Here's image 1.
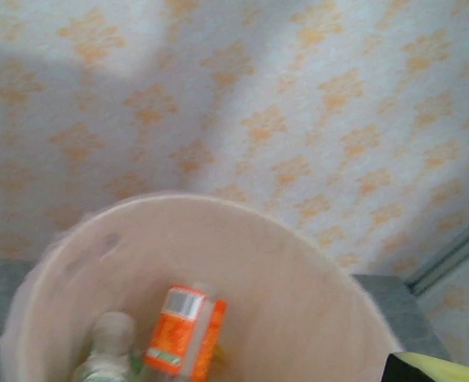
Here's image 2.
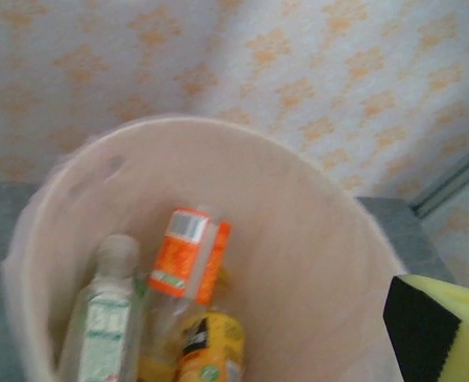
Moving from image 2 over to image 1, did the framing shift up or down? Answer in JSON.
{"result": "up"}
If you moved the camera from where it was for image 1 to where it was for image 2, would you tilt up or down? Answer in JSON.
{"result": "down"}
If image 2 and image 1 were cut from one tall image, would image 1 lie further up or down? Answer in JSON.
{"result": "up"}
